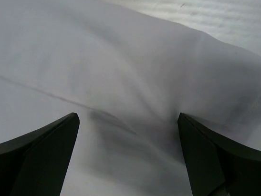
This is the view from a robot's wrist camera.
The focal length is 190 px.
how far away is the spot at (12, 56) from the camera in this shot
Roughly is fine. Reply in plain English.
About 191 mm.
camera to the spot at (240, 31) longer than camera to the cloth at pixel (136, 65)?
no
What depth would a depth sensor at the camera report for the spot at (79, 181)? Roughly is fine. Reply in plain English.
201 mm.
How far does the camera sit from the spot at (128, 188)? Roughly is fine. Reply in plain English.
Looks like 181 mm.
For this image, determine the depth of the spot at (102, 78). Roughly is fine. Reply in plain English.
Maybe 163 mm.
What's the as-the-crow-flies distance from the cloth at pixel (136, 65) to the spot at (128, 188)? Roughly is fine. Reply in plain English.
Around 118 mm.
